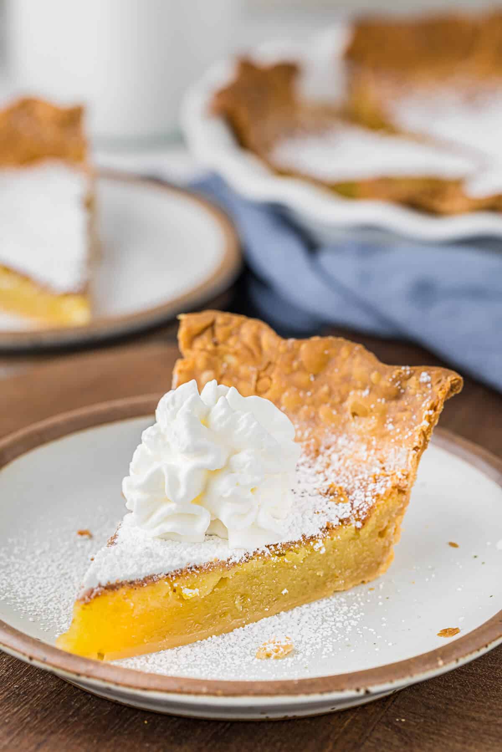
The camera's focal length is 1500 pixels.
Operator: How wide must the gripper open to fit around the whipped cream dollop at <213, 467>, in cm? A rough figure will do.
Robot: 5
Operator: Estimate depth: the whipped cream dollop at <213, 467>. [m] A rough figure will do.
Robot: 0.40
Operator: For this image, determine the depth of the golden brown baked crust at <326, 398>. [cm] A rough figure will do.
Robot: 45
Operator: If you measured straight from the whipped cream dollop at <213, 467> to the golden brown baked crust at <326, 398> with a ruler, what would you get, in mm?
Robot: 58
